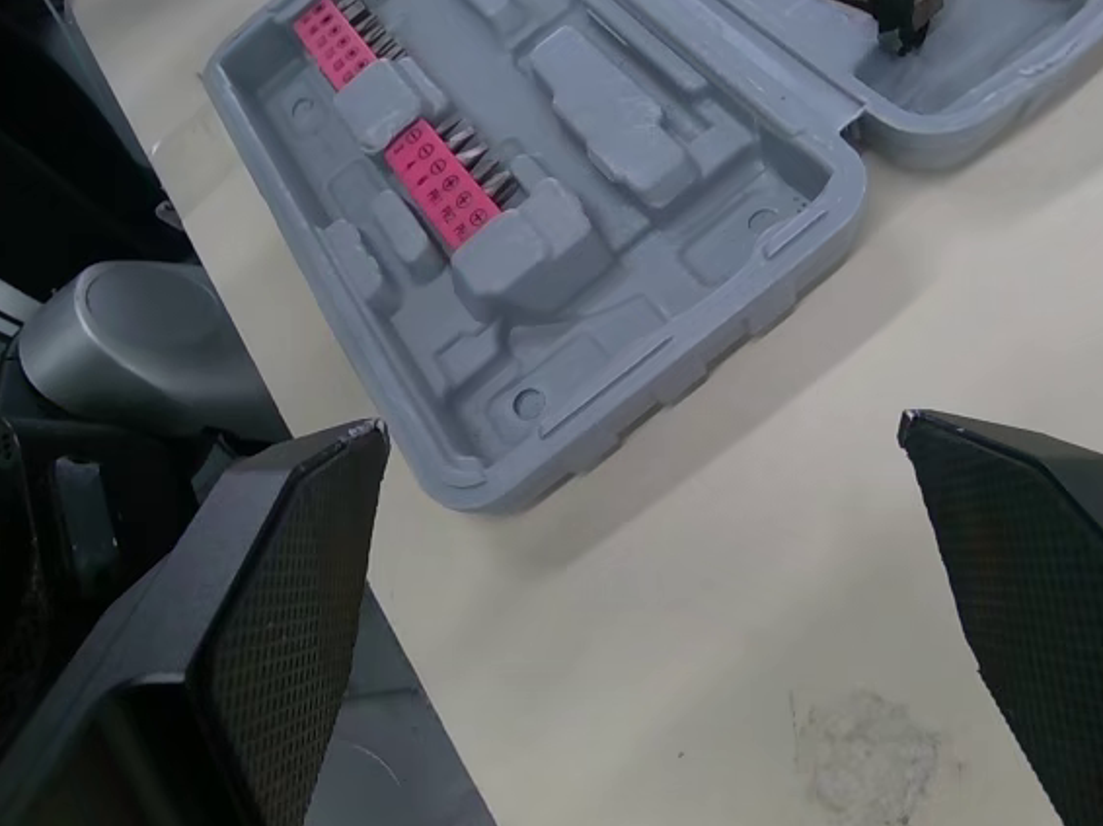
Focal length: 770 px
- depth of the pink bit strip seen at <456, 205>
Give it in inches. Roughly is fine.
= 8
